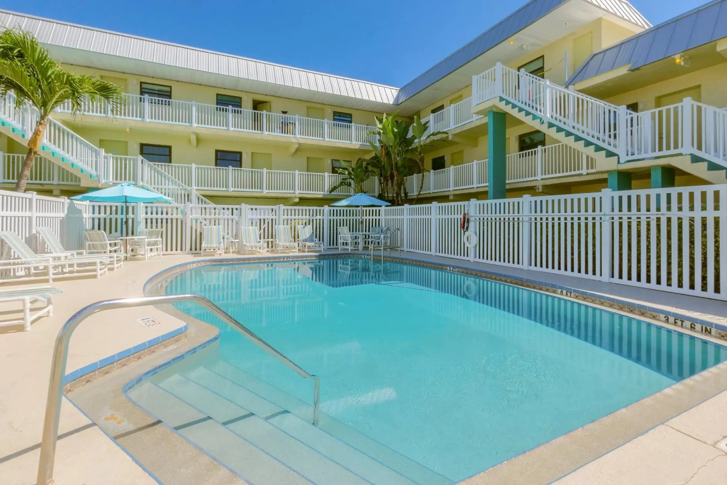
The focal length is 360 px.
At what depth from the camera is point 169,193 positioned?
13.9 metres

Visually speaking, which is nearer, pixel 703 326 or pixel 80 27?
pixel 703 326

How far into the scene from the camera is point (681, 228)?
619 centimetres

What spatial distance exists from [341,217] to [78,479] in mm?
14438

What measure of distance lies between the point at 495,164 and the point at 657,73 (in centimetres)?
492

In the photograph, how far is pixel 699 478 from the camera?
1722mm

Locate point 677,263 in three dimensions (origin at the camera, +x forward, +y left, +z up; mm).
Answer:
(6016, -5195, -341)

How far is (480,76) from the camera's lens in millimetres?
13250

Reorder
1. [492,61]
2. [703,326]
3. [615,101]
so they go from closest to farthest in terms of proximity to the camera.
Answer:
[703,326]
[615,101]
[492,61]

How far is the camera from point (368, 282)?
8.77m

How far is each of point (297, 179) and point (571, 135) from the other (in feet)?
37.9

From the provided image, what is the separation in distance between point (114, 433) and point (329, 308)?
427 cm

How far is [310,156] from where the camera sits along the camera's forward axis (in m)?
19.9

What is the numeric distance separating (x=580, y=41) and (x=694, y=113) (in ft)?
21.3

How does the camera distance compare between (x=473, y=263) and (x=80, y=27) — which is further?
(x=80, y=27)

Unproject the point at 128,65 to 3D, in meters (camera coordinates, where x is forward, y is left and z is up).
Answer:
(14.98, 9.68, 7.31)

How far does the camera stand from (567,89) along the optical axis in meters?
10.6

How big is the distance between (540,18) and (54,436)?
14.8 meters

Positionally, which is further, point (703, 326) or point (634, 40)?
point (634, 40)

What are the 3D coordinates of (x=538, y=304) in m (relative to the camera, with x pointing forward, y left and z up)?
(6.29, -3.03, -1.08)

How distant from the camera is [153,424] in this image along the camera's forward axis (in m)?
2.21

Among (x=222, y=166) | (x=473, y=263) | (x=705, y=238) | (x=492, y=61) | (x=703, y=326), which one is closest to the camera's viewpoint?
(x=703, y=326)

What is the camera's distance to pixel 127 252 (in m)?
11.2
